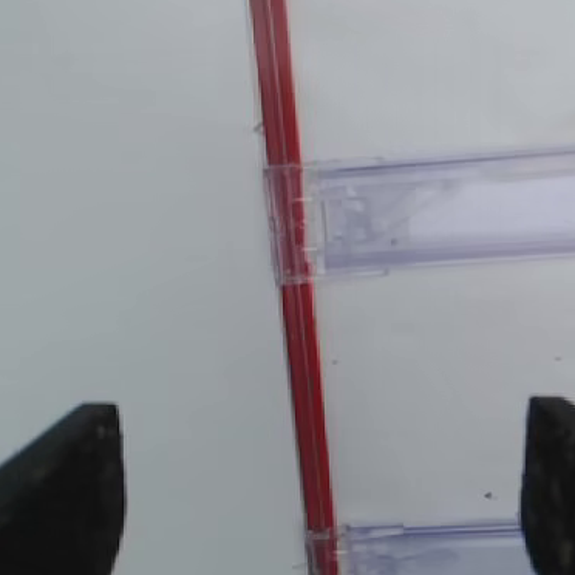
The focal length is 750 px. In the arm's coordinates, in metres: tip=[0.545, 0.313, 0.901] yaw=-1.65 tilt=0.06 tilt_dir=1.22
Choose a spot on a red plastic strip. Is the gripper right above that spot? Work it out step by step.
Red plastic strip: at (288, 269)
Where the gripper would land: (340, 224)
Error right in the image ≈ -0.017 m
Error up in the image ≈ -0.015 m
Image right, in the arm's axes = (cos(yaw), sin(yaw)) = (cos(-1.65), sin(-1.65)) = (-0.079, -0.997)
Image up, in the arm's axes = (-sin(yaw), cos(yaw)) = (0.997, -0.079)
Move = error right × image right + error up × image up = -0.017 × (-0.079, -0.997) + (-0.015) × (0.997, -0.079) = (-0.014, 0.018) m
Goal = tip + move = (0.545, 0.313) + (-0.014, 0.018) = (0.531, 0.331) m
Distance to move = √((-0.014)² + 0.018²) = 0.023 m
Lined up (within 0.02 m)? 0.023 ≥ 0.02, so no
